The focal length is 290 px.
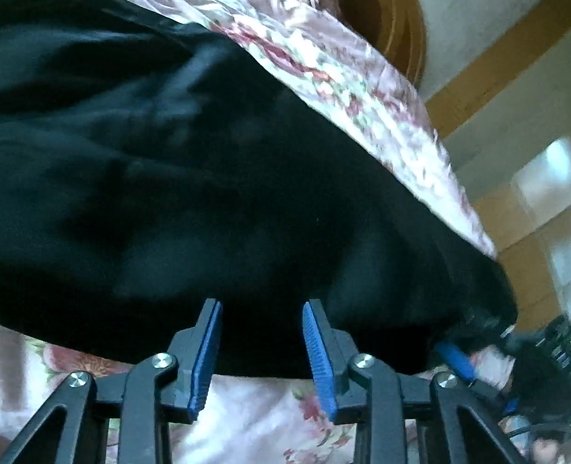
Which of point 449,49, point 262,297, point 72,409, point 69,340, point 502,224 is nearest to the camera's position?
point 72,409

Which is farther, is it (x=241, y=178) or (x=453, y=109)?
(x=453, y=109)

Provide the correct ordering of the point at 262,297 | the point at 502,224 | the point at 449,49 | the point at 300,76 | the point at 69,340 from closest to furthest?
1. the point at 69,340
2. the point at 262,297
3. the point at 300,76
4. the point at 502,224
5. the point at 449,49

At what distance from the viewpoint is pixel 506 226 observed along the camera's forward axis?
1203 mm

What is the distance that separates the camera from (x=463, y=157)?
58.56 inches

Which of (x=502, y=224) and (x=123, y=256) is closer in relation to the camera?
(x=123, y=256)

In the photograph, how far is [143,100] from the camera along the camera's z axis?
13.7 cm

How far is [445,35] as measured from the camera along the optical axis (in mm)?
1483

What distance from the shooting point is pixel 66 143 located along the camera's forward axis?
0.104 metres

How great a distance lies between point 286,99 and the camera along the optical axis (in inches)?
8.42

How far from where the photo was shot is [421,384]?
2.77 inches

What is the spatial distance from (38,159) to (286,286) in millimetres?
145

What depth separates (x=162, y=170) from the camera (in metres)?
0.131

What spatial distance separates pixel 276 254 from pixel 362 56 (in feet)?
2.294

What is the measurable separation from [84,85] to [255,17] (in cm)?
50.2

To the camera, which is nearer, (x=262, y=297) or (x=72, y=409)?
(x=72, y=409)

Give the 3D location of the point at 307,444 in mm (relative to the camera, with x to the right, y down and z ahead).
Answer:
(19, 147, 158)

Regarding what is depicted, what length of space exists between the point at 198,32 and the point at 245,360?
0.784ft

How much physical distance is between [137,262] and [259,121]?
125mm

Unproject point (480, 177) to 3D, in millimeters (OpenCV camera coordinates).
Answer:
(1209, -330, 1434)

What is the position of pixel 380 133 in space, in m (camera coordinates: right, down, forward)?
(0.166, -0.168, 0.454)

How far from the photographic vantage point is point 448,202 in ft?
1.572

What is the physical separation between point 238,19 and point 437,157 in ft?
1.530
